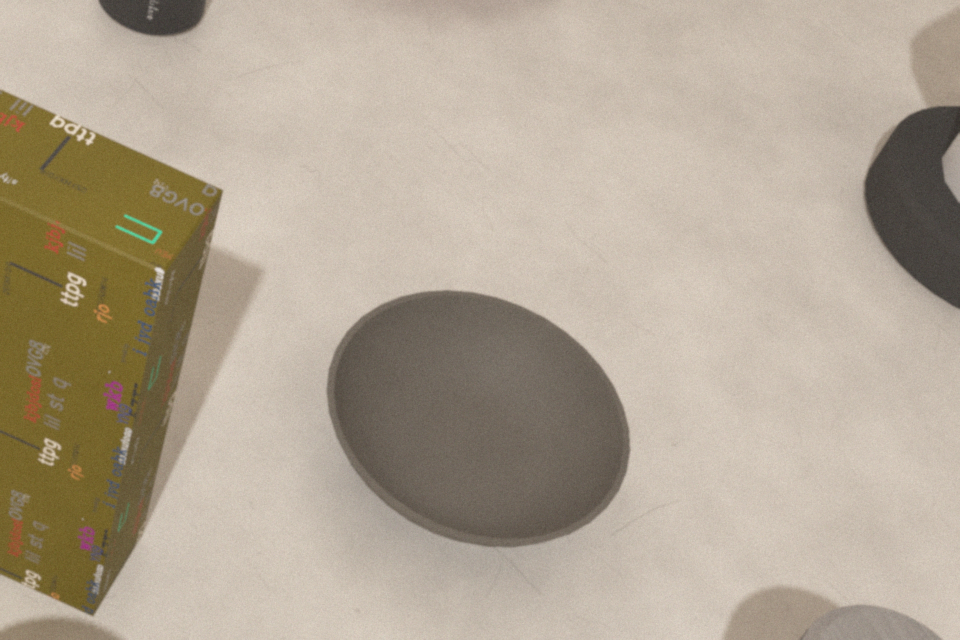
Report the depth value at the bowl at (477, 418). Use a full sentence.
The distance between the lens and the bowl at (477, 418) is 0.665 metres.
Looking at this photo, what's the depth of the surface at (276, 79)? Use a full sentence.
The camera is separated from the surface at (276, 79) by 0.774 metres.
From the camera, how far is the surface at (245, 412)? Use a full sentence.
The camera is separated from the surface at (245, 412) by 0.638 metres.
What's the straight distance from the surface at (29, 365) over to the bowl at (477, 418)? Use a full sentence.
From the surface at (29, 365) to the bowl at (477, 418) it is 0.237 metres.
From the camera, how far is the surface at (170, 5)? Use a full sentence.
From the viewpoint of this photo, the surface at (170, 5) is 0.753 metres away.
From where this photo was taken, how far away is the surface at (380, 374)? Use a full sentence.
The depth of the surface at (380, 374) is 0.655 metres.
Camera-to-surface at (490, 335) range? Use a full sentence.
The depth of the surface at (490, 335) is 0.677 metres.
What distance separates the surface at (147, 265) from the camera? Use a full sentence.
Measured from the camera, the surface at (147, 265) is 0.426 metres away.
